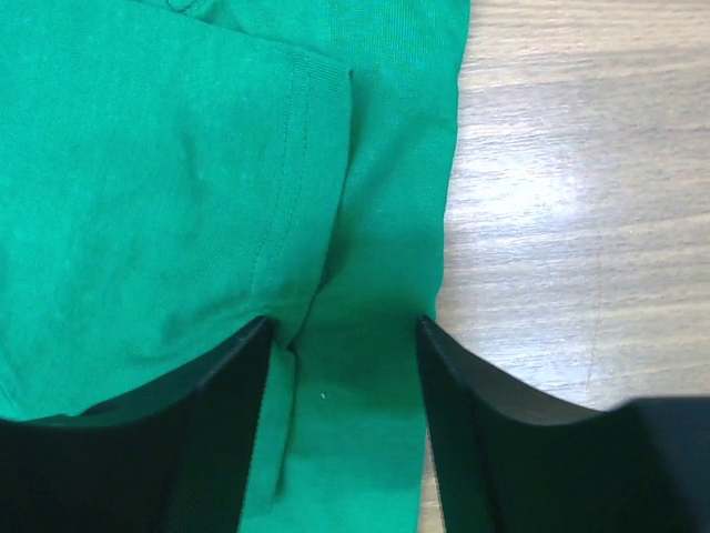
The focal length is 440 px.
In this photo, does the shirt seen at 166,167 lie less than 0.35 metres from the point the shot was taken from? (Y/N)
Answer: Y
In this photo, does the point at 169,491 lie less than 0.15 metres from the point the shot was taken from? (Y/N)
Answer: Y
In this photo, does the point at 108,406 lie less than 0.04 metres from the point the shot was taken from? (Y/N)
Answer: N
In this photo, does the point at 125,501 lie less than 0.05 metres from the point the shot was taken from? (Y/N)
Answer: N
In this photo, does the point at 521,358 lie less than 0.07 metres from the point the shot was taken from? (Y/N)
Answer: N
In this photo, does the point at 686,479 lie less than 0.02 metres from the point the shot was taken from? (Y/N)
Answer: N
